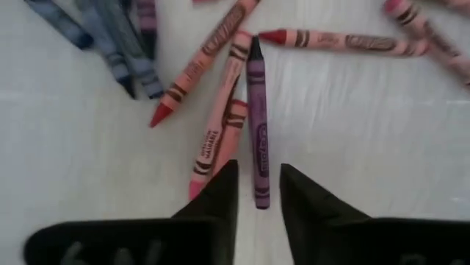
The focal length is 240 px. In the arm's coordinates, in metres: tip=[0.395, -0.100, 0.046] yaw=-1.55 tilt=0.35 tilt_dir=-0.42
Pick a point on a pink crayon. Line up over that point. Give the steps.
Pink crayon: at (219, 126)
Spot straight below the gripper: (253, 167)
Gap right in the image ≈ -0.019 m
Gap up in the image ≈ 0.021 m
Image right, in the arm's axes = (cos(yaw), sin(yaw)) = (cos(-1.55), sin(-1.55)) = (0.021, -1.000)
Image up, in the arm's axes = (-sin(yaw), cos(yaw)) = (1.000, 0.021)
Move = gap right × image right + gap up × image up = -0.019 × (0.021, -1.000) + 0.021 × (1.000, 0.021) = (0.021, 0.019) m
Goal = tip + move = (0.395, -0.100) + (0.021, 0.019) = (0.416, -0.081) m
Length of the move = √(0.021² + 0.019²) = 0.028 m
Lined up already (within 0.02 m)? 0.028 ≥ 0.02, so no
